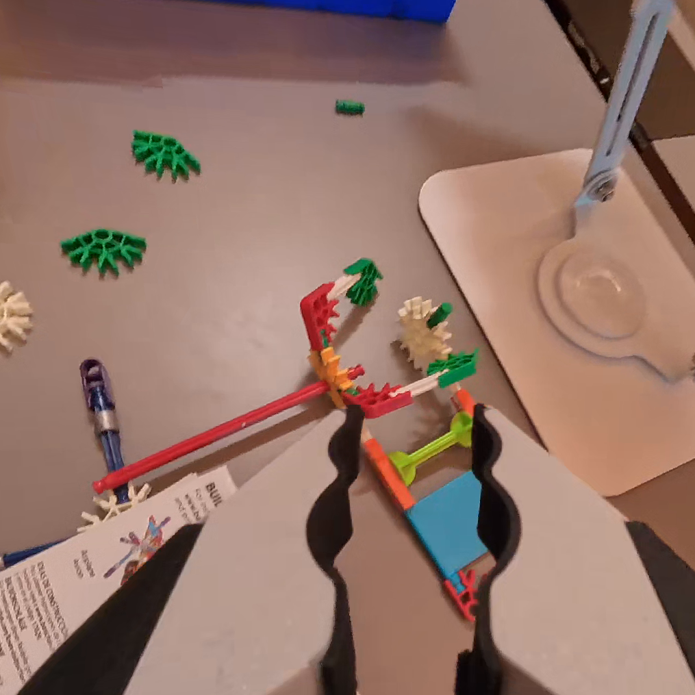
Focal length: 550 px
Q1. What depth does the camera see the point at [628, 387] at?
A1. 0.314 metres

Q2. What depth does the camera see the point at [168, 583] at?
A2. 0.080 metres

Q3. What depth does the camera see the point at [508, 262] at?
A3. 0.348 metres

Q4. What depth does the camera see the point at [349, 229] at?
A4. 0.344 metres

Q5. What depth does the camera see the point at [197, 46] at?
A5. 0.396 metres

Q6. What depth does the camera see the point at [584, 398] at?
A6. 0.306 metres

